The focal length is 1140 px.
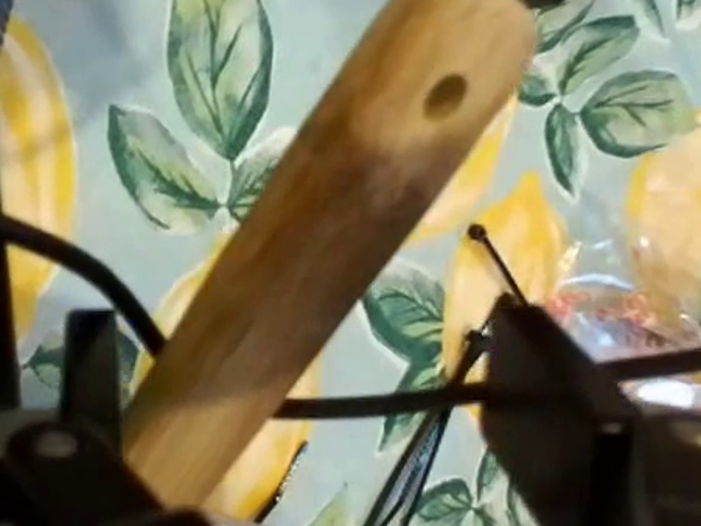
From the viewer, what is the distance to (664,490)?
0.118 m

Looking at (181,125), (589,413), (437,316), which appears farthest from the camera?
(437,316)

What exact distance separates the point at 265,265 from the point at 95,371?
0.026 meters

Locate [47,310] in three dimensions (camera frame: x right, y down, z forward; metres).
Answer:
(-0.073, 0.012, 0.269)

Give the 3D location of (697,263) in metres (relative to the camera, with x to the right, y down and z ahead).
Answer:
(0.127, 0.000, 0.472)

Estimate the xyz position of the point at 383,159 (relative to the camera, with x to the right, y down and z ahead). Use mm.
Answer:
(4, -13, 143)

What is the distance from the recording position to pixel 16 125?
0.841ft

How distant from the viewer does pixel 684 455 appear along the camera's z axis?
0.130 metres

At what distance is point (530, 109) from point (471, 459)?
0.386ft

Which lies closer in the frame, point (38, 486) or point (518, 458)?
point (38, 486)

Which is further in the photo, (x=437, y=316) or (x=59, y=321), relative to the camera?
(x=437, y=316)

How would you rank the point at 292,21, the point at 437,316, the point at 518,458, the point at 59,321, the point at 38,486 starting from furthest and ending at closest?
the point at 437,316 > the point at 292,21 > the point at 59,321 > the point at 518,458 > the point at 38,486

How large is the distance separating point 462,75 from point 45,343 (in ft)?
0.527

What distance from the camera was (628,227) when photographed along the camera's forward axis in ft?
1.446

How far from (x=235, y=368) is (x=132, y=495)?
0.044 m

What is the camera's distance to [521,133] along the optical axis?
396 mm

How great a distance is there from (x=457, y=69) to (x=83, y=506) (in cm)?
6.8

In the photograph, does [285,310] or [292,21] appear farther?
[292,21]

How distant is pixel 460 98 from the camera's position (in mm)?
141

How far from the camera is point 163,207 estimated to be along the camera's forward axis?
11.48 inches

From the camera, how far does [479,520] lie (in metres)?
0.402

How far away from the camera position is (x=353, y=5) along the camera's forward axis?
1.090ft

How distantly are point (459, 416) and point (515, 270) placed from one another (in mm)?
52
